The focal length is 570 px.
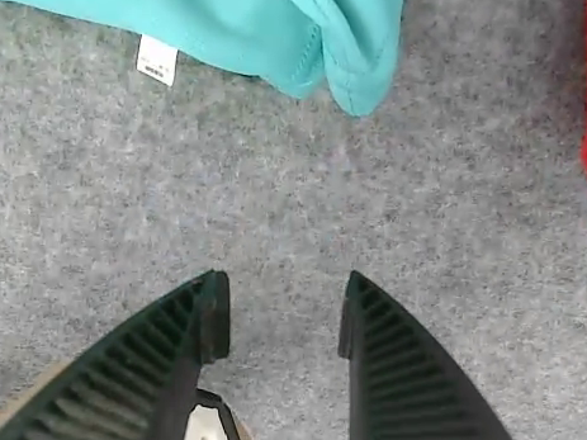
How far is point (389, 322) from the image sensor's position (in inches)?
4.55

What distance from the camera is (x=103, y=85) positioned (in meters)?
0.208

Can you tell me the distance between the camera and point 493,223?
23.9 centimetres

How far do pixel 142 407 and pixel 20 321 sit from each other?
0.597 feet

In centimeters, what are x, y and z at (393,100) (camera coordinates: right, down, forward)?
(3.8, -4.5, 21.6)

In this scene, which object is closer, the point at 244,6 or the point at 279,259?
the point at 244,6

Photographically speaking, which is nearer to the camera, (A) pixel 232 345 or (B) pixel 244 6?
(B) pixel 244 6

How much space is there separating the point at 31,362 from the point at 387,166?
17.7 cm

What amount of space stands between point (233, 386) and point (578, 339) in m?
0.156

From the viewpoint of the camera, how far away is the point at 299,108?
21.5cm

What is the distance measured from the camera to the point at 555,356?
0.874ft

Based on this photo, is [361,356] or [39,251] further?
[39,251]

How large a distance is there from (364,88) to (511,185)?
0.283ft

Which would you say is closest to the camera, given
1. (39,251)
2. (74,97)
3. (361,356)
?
(361,356)

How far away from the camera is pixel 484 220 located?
0.780 ft

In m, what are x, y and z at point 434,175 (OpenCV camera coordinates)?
(0.056, -0.018, 0.229)

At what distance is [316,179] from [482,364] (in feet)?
0.387

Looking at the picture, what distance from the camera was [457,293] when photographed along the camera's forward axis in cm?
25.0

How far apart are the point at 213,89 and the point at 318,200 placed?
0.199 feet

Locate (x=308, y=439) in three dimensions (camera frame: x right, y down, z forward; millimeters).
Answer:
(7, 104, 277)

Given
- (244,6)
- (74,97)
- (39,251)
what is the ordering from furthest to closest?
(39,251)
(74,97)
(244,6)

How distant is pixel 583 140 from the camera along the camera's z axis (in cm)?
22.7

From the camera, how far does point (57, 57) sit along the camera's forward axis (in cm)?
20.3
